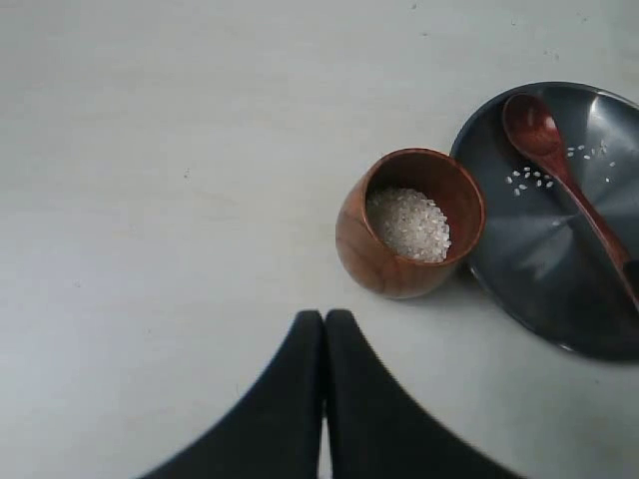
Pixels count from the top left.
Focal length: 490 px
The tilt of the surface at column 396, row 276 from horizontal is 85 degrees.
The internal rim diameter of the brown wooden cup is 65 millimeters.
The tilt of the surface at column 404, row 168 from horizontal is 90 degrees.
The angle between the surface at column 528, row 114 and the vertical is 74 degrees.
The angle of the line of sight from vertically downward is 21 degrees.
